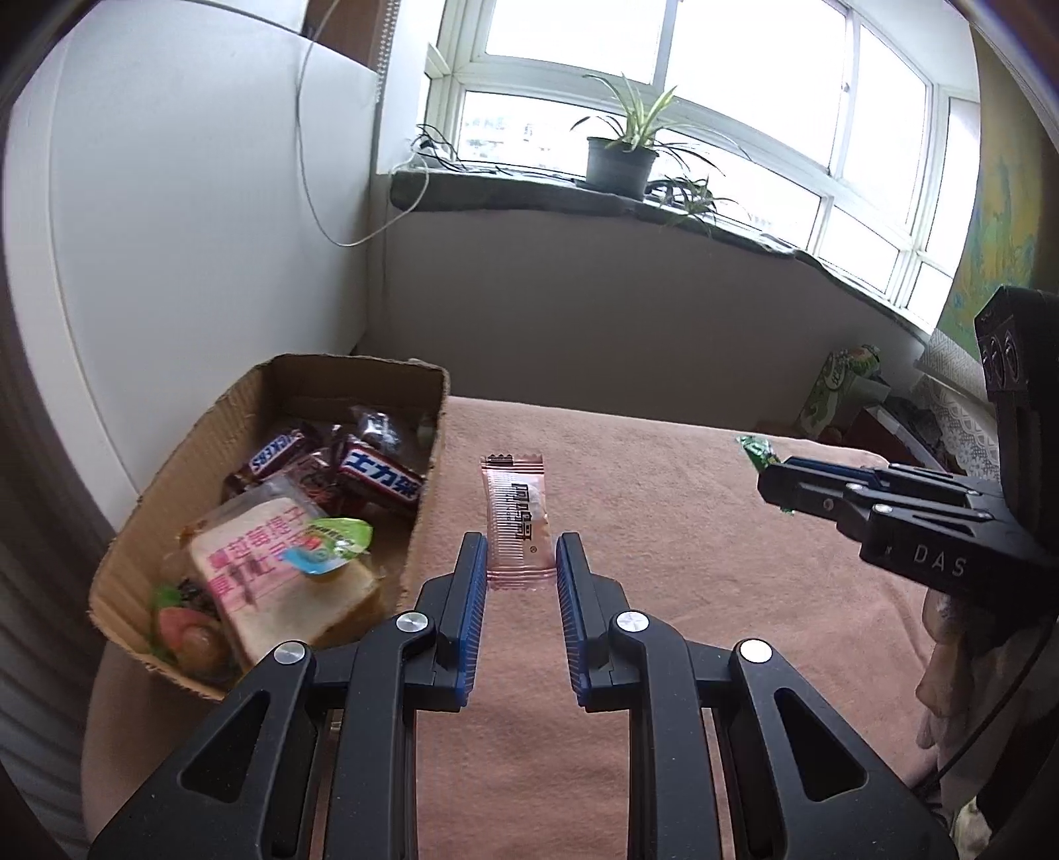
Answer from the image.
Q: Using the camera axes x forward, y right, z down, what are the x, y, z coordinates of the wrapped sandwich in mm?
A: [165, -115, 69]
